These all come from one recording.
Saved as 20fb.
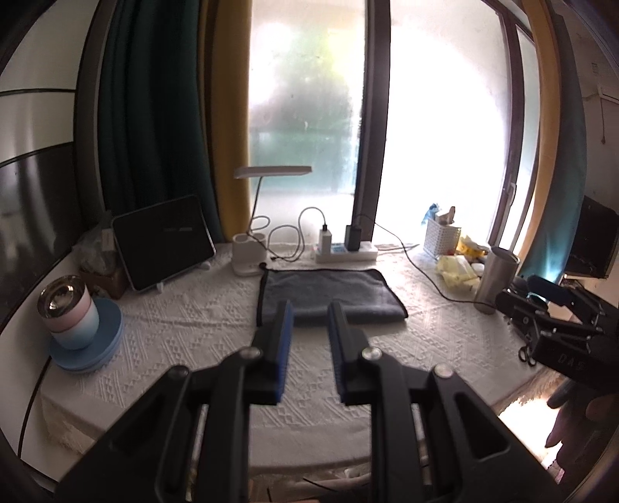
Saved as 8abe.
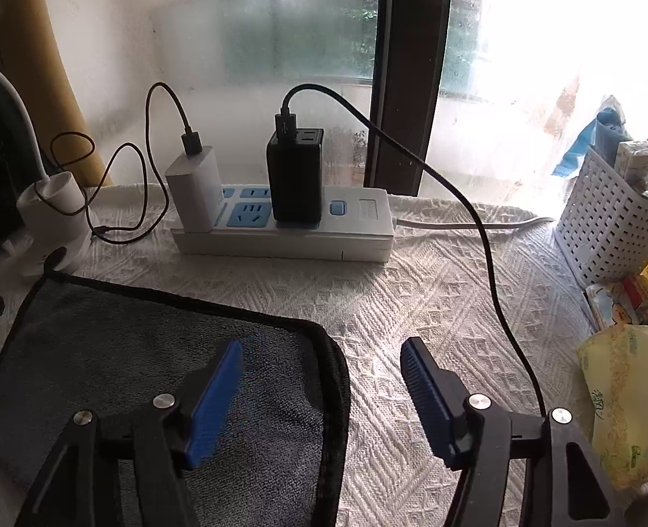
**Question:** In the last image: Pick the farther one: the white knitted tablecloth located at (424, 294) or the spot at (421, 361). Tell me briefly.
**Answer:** The white knitted tablecloth located at (424, 294), by depth.

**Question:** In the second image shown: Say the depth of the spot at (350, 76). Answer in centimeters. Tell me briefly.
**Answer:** Around 33.8 cm.

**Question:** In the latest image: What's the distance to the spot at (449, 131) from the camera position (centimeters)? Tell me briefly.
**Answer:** The spot at (449, 131) sits about 35.4 cm away.

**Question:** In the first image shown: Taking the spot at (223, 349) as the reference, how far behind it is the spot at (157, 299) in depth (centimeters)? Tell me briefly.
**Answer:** That's about 8.1 cm.

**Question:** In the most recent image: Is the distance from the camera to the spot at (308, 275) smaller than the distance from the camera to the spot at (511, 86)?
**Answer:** yes

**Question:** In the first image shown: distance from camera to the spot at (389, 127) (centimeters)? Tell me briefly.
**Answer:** The depth is 69.0 cm.

